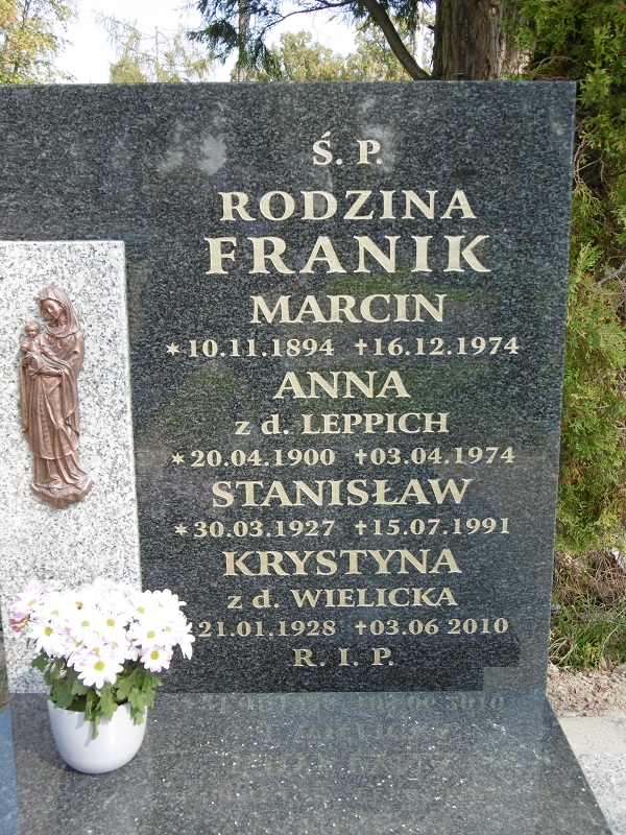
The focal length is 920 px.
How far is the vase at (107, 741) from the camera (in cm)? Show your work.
Edges: (50, 728), (145, 728)
Physical span ≈ 13.7 cm
Apparent span = 145 − 50 = 95 px
Distance from the camera = focal length × physical span ÷ apparent span = 920 × 13.7 ÷ 95 = 132.7 cm
